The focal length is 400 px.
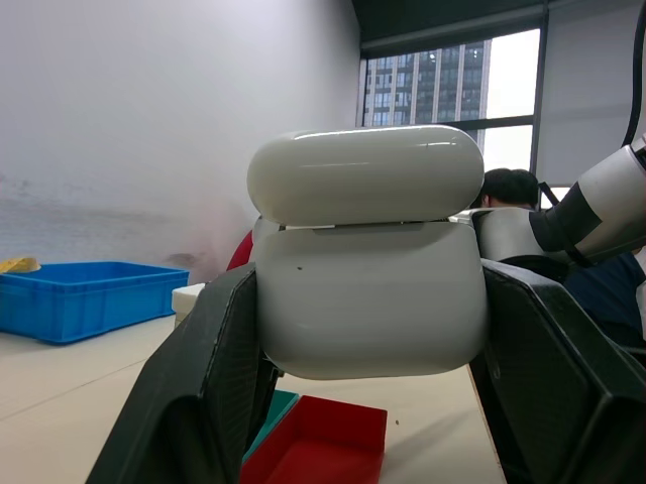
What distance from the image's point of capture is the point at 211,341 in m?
0.064

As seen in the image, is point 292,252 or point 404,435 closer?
point 292,252

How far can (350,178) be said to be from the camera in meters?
0.080

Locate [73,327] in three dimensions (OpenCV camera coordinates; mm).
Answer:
(-350, 117, 559)

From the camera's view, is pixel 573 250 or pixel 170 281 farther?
pixel 170 281

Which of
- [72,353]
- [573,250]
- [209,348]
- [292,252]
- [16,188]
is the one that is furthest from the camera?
[16,188]

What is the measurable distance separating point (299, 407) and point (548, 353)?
0.287 meters

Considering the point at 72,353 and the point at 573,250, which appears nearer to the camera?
the point at 573,250

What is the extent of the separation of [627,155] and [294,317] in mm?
303

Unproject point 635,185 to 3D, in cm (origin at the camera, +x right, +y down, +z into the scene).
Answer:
(21.4, -4.1, 26.8)

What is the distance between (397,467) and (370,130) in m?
0.305

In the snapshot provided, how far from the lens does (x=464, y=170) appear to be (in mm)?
79

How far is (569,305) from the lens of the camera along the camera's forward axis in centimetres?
6.9

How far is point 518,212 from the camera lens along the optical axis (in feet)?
1.053

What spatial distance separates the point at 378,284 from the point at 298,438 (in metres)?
0.279

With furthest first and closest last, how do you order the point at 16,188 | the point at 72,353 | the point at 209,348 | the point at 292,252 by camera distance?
the point at 16,188 > the point at 72,353 > the point at 292,252 > the point at 209,348

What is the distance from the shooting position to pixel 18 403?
1.148 feet

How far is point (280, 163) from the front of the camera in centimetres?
8.1

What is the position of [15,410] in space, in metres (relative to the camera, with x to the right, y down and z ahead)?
(-0.261, 0.142, 0.338)

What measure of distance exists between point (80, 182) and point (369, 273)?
0.943 metres

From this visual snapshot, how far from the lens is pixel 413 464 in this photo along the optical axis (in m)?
0.315

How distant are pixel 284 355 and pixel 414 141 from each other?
51 millimetres

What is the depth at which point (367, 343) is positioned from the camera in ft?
0.261
